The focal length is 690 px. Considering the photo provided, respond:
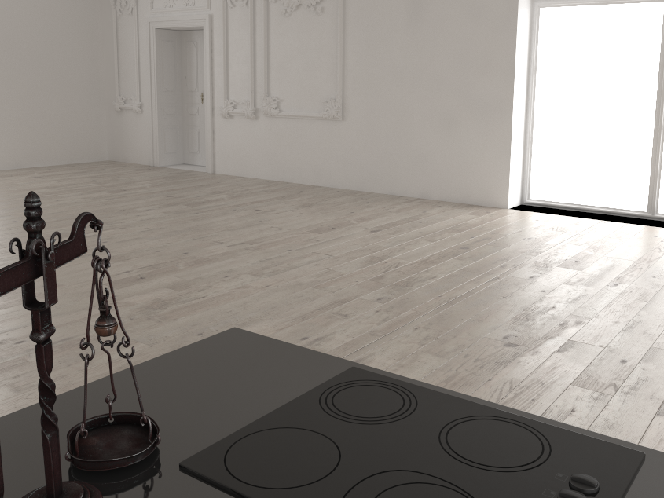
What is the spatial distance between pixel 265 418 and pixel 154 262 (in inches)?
189

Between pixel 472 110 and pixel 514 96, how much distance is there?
1.88 ft

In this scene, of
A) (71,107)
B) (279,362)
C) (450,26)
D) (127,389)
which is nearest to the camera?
(127,389)

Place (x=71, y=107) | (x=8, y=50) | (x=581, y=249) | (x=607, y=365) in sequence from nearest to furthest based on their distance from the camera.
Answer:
1. (x=607, y=365)
2. (x=581, y=249)
3. (x=8, y=50)
4. (x=71, y=107)

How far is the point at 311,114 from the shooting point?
10154 millimetres

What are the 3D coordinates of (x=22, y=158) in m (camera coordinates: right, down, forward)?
(-5.29, -1.56, 12.00)

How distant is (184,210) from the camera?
8289 mm

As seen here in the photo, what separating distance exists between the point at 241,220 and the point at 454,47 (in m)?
3.51

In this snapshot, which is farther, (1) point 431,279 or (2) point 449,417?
(1) point 431,279

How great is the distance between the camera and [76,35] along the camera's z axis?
12.4 m

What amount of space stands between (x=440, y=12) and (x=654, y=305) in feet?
17.0

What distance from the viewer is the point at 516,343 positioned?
13.7 feet

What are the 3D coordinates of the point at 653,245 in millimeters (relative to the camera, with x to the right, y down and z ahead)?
(3151, -33, 6720)

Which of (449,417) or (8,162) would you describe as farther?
(8,162)

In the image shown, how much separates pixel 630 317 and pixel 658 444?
5.78 feet

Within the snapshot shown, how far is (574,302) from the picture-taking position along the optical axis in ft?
16.3

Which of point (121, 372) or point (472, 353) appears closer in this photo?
point (121, 372)

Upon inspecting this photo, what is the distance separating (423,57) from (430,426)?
322 inches

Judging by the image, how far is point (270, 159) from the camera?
10.9 meters

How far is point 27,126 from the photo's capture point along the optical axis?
1198 centimetres

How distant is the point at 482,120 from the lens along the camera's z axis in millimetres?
8600

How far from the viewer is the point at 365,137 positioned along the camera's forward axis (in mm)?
9715

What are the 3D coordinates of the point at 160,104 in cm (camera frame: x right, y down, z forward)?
(-304, -256, 1229)
